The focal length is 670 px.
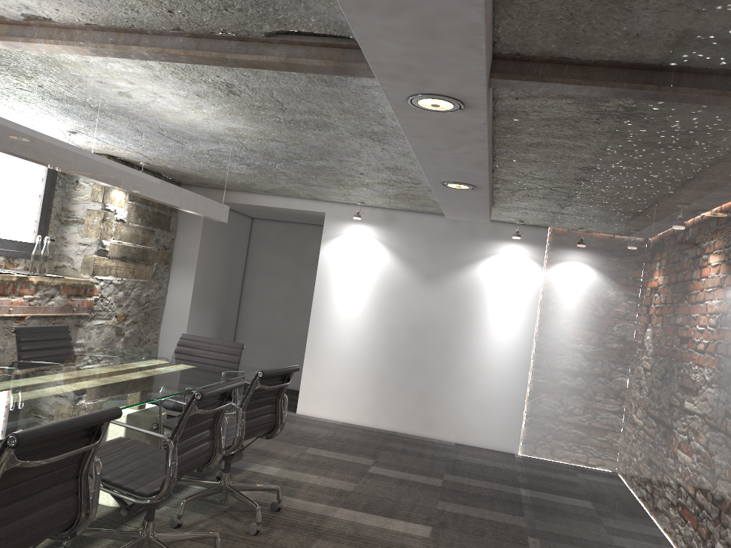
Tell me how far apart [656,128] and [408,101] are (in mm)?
841

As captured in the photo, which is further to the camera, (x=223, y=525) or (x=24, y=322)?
(x=24, y=322)

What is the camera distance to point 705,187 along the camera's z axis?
1458 millimetres

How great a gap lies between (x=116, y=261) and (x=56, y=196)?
0.74 metres

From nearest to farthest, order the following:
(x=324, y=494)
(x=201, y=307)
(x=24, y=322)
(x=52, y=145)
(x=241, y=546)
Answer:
1. (x=52, y=145)
2. (x=241, y=546)
3. (x=324, y=494)
4. (x=24, y=322)
5. (x=201, y=307)

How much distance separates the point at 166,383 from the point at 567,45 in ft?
7.89

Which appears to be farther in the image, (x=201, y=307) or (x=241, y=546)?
(x=201, y=307)

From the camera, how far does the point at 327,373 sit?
21.7 feet

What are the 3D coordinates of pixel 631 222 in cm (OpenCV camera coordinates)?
(90, -17, 226)

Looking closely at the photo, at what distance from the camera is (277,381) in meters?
3.69

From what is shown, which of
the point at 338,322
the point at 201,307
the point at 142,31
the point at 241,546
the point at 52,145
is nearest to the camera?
the point at 142,31

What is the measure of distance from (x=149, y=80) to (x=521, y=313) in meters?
4.21

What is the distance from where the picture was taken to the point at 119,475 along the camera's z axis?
2654 millimetres

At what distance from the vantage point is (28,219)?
536 cm

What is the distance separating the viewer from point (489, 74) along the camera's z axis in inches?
85.2

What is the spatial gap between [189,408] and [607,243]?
1.78m

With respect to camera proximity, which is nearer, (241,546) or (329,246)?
(241,546)

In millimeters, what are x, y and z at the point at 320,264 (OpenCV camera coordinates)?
(-449, -91, 6687)

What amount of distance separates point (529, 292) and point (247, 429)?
3.61m

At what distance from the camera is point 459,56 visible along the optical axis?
6.26ft

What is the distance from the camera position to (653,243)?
189 cm

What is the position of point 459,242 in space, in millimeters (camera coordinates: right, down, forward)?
(911, -305, 6441)

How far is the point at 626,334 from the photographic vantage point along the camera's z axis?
209 cm
